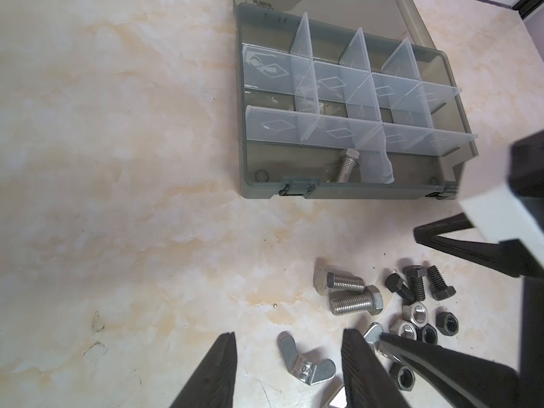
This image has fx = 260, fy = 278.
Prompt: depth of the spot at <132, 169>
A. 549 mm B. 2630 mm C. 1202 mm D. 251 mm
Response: D

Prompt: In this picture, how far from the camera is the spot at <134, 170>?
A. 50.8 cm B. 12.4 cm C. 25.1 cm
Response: C

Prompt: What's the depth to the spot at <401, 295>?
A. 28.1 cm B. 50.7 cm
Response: A

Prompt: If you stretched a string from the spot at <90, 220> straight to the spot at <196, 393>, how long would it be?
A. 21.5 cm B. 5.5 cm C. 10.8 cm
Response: A

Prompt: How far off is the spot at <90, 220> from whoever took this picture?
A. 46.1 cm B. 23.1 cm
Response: B

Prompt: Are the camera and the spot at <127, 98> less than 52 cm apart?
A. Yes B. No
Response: A

